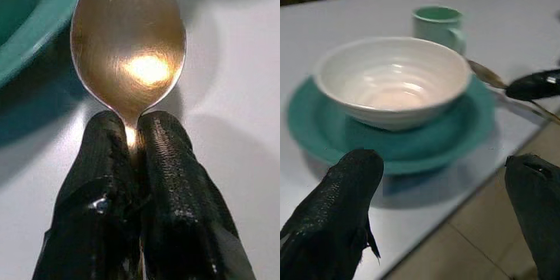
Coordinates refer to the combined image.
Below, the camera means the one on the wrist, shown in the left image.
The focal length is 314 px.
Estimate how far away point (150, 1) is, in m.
0.12
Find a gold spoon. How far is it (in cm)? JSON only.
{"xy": [128, 27], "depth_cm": 11.2}
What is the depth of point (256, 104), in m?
0.12
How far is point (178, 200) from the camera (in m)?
0.06
